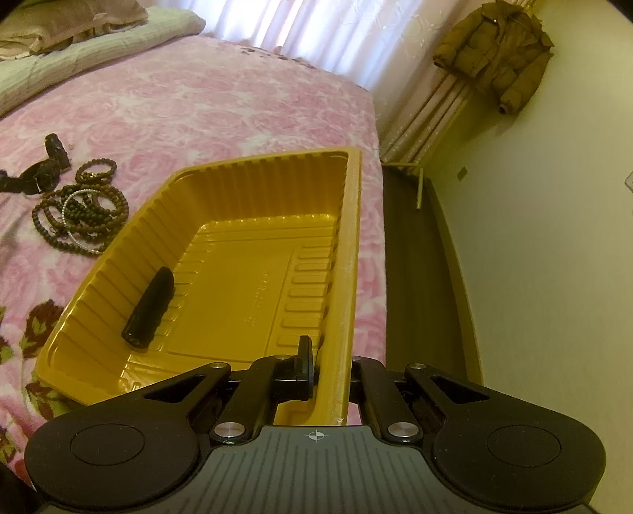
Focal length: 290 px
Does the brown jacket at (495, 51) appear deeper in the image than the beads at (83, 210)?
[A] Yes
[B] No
A
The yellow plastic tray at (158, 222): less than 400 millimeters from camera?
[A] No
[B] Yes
B
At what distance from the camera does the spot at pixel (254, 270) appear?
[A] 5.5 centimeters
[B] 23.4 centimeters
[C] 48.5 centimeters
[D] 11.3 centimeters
B
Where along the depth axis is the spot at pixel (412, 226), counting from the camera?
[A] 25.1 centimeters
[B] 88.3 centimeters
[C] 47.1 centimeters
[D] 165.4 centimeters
D
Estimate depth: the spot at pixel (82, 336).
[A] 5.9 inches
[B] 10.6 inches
A
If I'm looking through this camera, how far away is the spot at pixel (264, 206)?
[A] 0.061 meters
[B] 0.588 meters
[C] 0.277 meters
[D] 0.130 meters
C
